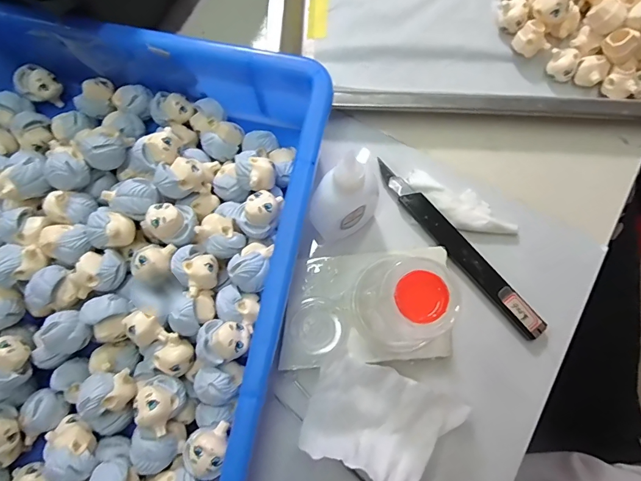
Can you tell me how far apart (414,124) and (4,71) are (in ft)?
0.938

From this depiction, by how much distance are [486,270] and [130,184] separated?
224 millimetres

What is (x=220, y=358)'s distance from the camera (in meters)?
0.206

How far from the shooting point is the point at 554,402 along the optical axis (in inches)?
15.55

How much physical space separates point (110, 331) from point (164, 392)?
0.045m

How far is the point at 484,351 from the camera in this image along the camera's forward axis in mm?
250

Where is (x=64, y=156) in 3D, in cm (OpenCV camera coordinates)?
(-15.0, -4.9, 22.8)

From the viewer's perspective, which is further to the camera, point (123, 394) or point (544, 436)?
point (544, 436)

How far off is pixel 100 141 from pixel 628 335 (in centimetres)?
51.8

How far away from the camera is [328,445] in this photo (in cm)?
22.3

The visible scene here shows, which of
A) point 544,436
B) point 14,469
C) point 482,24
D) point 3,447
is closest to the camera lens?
point 3,447

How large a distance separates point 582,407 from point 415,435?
273mm

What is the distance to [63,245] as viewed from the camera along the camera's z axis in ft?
0.725

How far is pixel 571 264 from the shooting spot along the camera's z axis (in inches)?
10.34

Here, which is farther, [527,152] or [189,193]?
[527,152]

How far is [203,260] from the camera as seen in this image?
217 millimetres

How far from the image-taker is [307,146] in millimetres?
214

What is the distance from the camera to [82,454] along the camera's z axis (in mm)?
203

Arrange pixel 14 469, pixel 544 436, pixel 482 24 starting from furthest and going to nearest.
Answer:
1. pixel 544 436
2. pixel 482 24
3. pixel 14 469

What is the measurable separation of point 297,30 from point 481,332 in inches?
9.97

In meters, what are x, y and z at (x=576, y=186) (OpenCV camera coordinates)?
(0.182, -0.038, 0.277)

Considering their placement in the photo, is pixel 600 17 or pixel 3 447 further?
pixel 600 17

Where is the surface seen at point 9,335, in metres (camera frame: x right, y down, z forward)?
(-0.176, 0.054, 0.221)
